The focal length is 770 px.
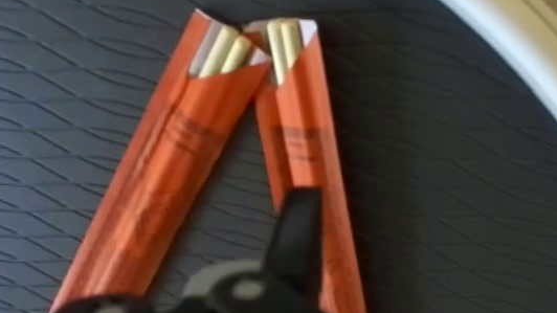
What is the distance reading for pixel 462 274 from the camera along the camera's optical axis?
0.248 metres

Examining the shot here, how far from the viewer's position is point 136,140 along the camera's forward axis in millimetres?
257

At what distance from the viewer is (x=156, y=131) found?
25.3cm

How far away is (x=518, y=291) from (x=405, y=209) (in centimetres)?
4.6

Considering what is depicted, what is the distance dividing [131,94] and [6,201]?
0.063 metres

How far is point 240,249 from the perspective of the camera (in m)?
0.265

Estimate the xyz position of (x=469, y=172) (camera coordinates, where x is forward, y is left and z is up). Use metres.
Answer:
(0.236, -0.060, -0.005)

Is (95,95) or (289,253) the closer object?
(289,253)

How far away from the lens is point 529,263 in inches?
9.49

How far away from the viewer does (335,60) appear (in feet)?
0.770

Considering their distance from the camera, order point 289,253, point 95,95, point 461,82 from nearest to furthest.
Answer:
point 289,253
point 461,82
point 95,95

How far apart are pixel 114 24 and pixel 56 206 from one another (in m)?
0.069

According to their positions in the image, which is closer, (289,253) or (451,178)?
(289,253)

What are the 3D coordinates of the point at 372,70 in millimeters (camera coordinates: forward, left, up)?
(233, -29, 26)

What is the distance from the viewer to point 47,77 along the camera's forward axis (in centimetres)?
26.2

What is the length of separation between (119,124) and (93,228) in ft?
0.125

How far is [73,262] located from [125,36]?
0.085 meters

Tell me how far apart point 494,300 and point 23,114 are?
168 millimetres

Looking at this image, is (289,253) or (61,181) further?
(61,181)

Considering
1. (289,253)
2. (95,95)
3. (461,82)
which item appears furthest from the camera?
(95,95)

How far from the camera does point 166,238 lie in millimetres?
263

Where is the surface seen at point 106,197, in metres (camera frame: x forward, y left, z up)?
(0.267, 0.056, -0.013)

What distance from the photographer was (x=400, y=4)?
224mm
